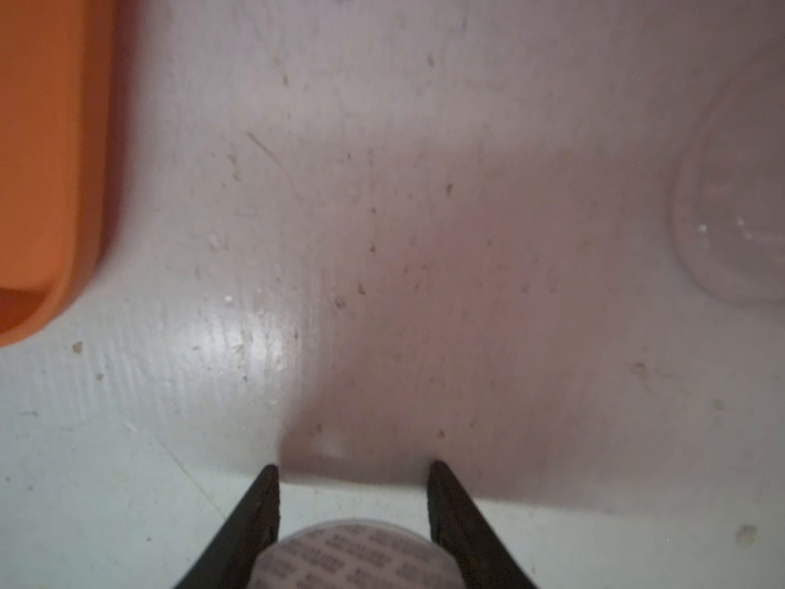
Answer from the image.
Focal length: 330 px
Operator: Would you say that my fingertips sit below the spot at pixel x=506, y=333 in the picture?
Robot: Yes.
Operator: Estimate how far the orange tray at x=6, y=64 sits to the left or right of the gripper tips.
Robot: 70 mm to the left.
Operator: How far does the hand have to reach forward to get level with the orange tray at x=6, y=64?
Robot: 14 mm.
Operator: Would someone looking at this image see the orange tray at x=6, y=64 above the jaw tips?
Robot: Yes.
